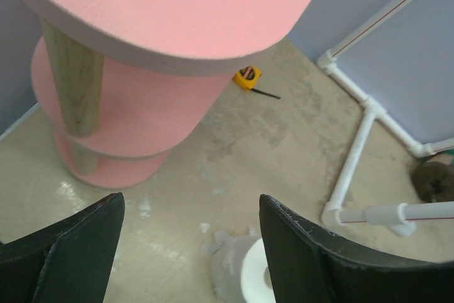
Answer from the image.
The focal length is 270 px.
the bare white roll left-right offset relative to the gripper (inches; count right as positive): 2
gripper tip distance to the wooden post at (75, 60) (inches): 4
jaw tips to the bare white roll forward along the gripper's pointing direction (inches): 2
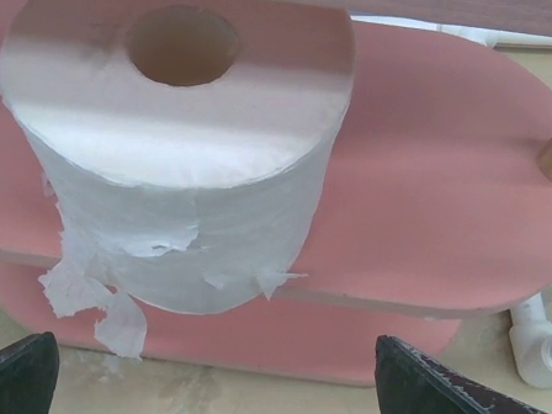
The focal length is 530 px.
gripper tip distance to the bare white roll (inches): 4
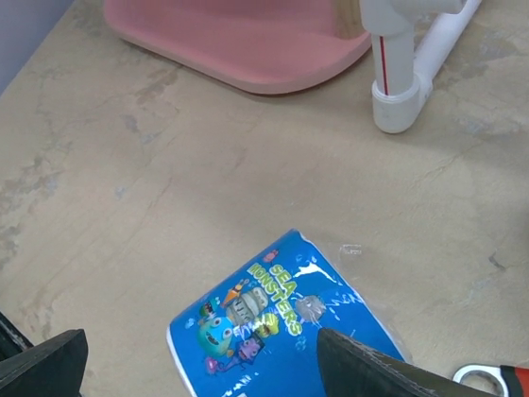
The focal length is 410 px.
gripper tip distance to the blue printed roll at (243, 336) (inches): 3
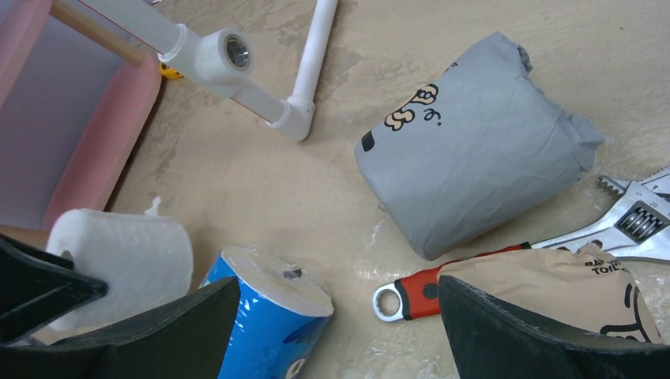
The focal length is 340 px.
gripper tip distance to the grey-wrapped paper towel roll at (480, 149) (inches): 5
